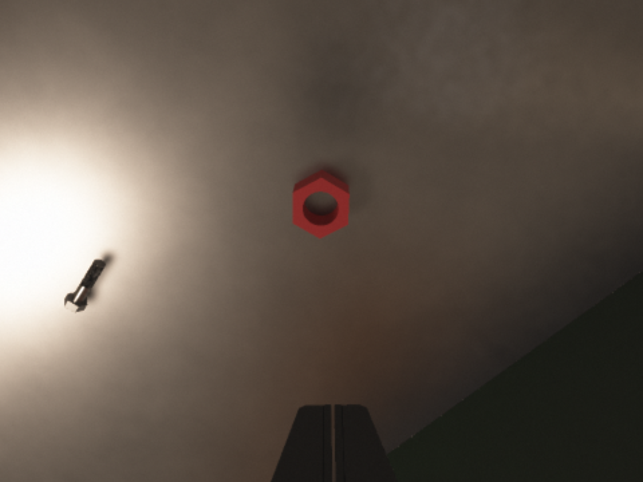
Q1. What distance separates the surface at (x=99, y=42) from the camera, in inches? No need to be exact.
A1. 11in

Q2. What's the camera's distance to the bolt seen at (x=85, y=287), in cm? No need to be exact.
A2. 33cm

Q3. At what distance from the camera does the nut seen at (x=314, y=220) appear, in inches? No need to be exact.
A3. 12in

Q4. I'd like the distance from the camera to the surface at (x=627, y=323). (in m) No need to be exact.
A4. 0.74m

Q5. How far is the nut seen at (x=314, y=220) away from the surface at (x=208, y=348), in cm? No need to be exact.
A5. 12cm

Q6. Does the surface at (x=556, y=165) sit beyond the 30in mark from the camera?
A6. no

